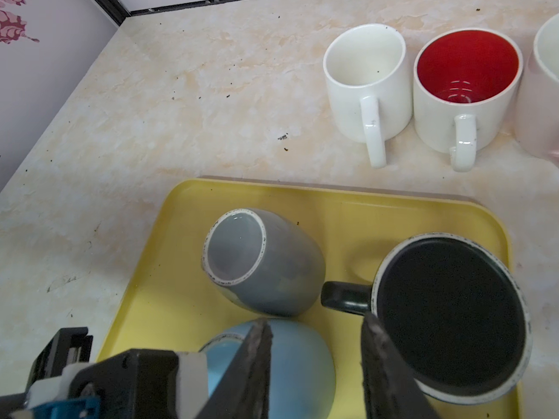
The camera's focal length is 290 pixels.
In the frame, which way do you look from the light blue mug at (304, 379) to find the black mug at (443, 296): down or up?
up
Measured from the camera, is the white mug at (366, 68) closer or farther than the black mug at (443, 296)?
farther
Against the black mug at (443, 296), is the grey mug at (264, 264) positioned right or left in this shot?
left
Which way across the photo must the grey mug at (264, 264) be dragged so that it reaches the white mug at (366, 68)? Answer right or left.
right
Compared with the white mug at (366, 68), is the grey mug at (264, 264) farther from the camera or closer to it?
closer
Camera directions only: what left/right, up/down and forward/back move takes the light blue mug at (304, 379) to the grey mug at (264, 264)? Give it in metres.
0.028 m to the left, 0.071 m up, 0.006 m forward
